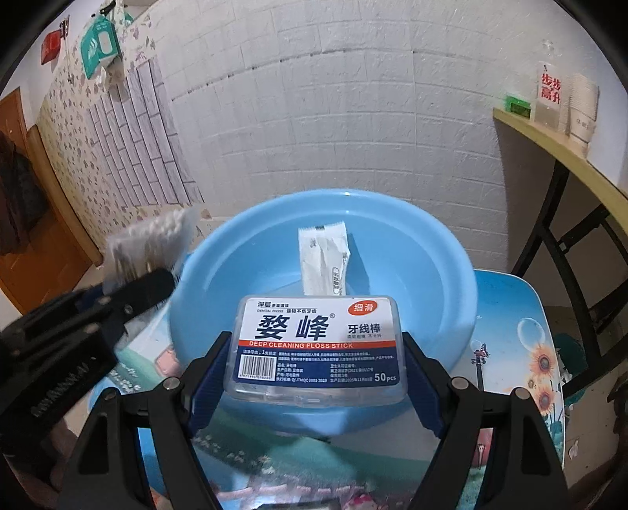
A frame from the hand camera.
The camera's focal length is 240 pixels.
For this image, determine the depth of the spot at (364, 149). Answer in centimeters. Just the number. 53.0
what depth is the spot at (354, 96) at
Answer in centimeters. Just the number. 43.8
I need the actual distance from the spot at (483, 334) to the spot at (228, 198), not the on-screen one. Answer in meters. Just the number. 0.791
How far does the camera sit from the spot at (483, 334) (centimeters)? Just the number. 21.5
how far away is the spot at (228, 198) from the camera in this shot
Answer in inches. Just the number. 29.8
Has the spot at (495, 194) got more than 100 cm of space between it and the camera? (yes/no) no
